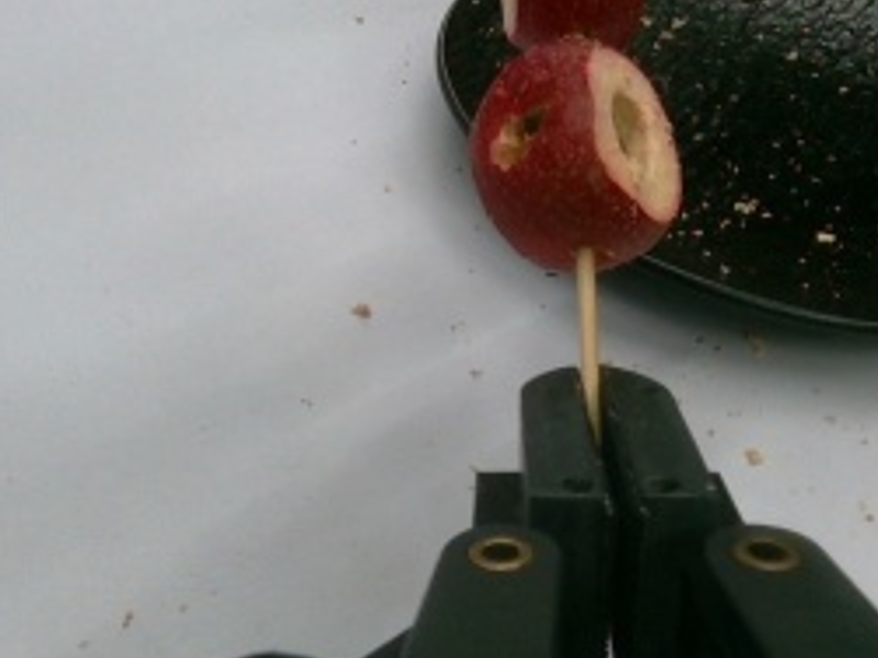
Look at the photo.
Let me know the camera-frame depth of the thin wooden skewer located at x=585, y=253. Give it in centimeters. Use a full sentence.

The distance between the lens and the thin wooden skewer located at x=585, y=253 is 9.7 cm.

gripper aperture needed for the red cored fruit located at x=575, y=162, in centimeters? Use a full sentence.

Width-wise, the red cored fruit located at x=575, y=162 comes in at 2.5 cm.

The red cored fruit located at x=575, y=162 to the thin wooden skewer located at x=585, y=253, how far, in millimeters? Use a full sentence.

Between the red cored fruit located at x=575, y=162 and the thin wooden skewer located at x=585, y=253, the distance is 12 mm.

